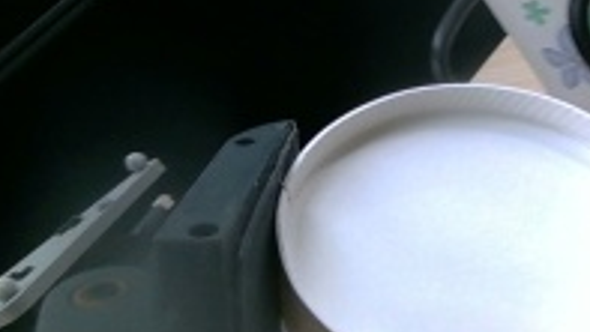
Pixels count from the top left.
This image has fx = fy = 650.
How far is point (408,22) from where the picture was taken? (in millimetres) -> Roughly 1228 mm from the viewpoint.
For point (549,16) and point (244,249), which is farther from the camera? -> It's point (549,16).
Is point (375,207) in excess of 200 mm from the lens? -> No.
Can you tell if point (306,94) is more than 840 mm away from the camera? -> Yes.
